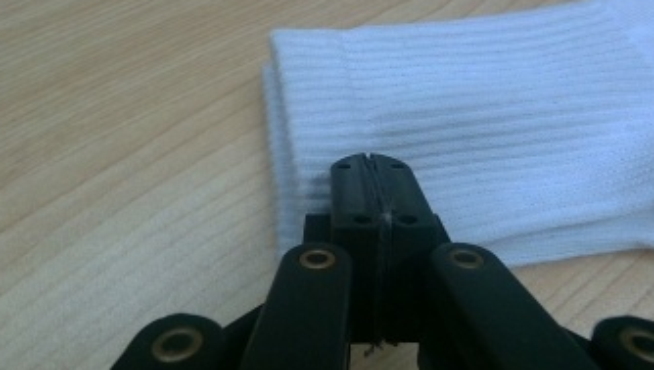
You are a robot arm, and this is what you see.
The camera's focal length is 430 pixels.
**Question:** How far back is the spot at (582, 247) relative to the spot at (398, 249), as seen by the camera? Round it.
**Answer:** 3 centimeters

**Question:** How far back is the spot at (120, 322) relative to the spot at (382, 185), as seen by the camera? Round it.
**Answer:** 2 centimeters

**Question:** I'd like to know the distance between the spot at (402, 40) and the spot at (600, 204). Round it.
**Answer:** 7 centimeters

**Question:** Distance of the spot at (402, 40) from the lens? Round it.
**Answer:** 13 centimeters

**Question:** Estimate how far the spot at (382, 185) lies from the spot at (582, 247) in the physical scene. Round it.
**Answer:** 6 centimeters

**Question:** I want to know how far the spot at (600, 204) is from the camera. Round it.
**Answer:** 10 centimeters

